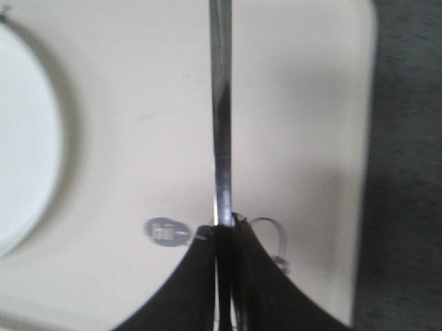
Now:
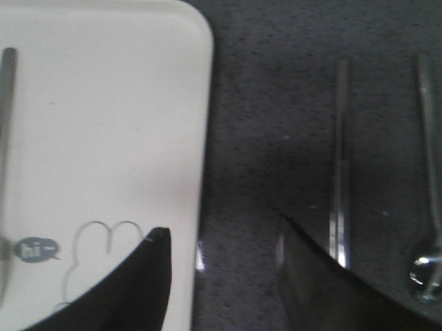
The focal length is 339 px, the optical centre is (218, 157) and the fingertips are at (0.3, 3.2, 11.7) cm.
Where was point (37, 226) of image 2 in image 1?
[168, 206]
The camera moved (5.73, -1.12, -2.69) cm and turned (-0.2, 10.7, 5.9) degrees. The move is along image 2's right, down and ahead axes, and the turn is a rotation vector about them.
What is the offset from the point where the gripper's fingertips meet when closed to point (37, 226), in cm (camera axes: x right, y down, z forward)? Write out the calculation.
In image 1: (168, 206)
Lens distortion: small
With the camera's turn undone = (168, 206) rotated by (0.2, -10.7, -5.9) degrees = (106, 215)
Parallax in x = 106 - 37 = 69 px
Pixels from centre = 106 - 218 = -112 px
Depth = (focal length · move right - pixels from centre · move ahead) / parallax = (339 · 5.73 - (-112) · (-2.69)) / 69 = (1942.47 - 301.28) / 69 = 1641.19 / 69 = 23.8 cm
Right of the camera = (x - centre x) · depth / focal length = (37 - 218) · 23.8 / 339 = -12.7 cm
Down from the camera = (y - centre y) · depth / focal length = (226 - 157) · 23.8 / 339 = 4.8 cm
Offset = (right, down, depth) - fingertips = (-12.7, 4.8, 23.8) - (0.3, 3.2, 11.7) = (-13.0, 1.6, 12.1) cm
Between the fingers? no
